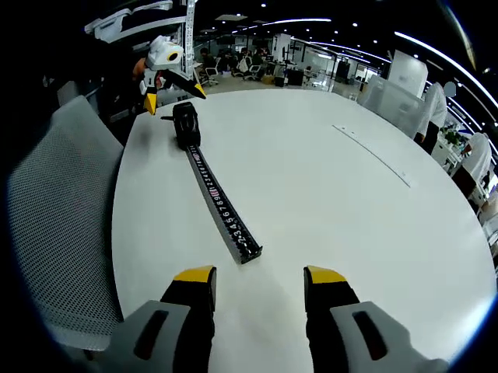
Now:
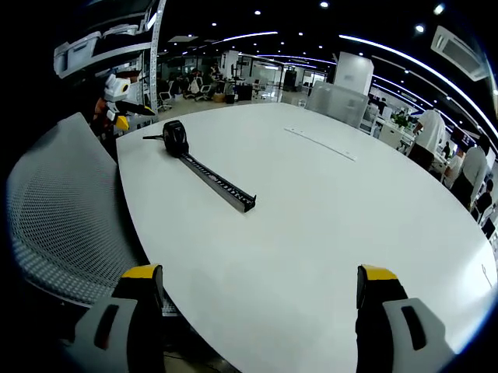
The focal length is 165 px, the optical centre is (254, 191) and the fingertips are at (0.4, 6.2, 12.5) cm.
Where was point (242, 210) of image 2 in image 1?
[238, 260]
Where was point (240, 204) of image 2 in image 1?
[237, 250]
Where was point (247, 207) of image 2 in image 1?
[247, 258]
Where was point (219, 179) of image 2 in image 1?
[222, 196]
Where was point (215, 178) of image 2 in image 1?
[217, 194]
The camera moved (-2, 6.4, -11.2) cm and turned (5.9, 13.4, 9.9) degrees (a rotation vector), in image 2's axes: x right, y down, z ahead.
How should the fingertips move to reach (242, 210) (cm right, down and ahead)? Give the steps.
Same point in image 1: (238, 260)
Lens distortion: small
With the camera's turn undone = (238, 260) rotated by (-5.9, -13.4, -9.9) degrees = (211, 290)
Shift in y = 290 - 210 = 80 px
Pixels from centre = 290 - 191 = 99 px
Depth = (focal length · move down - pixels from centre · move ahead) / shift = (165 · 6.4 - 99 · (-11.2)) / 80 = (1056 - (-1108.8)) / 80 = 2164.8 / 80 = 27.1 cm
Right of the camera = (x - centre x) · depth / focal length = (242 - 254) · 27.1 / 165 = -2.0 cm
Down from the camera = (y - centre y) · depth / focal length = (210 - 191) · 27.1 / 165 = 3.1 cm
From the fingertips = (right, down, depth) - fingertips = (-2.0, 3.1, 27.1) - (0.4, 6.2, 12.5) = (-2.4, -3.1, 14.6) cm
Would the fingertips close on that exact spot? no
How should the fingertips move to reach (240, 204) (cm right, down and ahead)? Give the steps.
Same point in image 1: (237, 250)
Lens distortion: small
With the camera's turn undone = (237, 250) rotated by (-5.9, -13.4, -9.9) degrees = (208, 279)
Shift in y = 279 - 204 = 75 px
Pixels from centre = 279 - 191 = 88 px
Depth = (focal length · move down - pixels from centre · move ahead) / shift = (165 · 6.4 - 88 · (-11.2)) / 75 = (1056 - (-985.6)) / 75 = 2041.6 / 75 = 27.2 cm
Right of the camera ≈ -2.5 cm
Down from the camera ≈ 2.2 cm
From the fingertips = (right, down, depth) - fingertips = (-2.5, 2.2, 27.2) - (0.4, 6.2, 12.5) = (-2.9, -4.0, 14.7) cm
Would the fingertips close on that exact spot? no
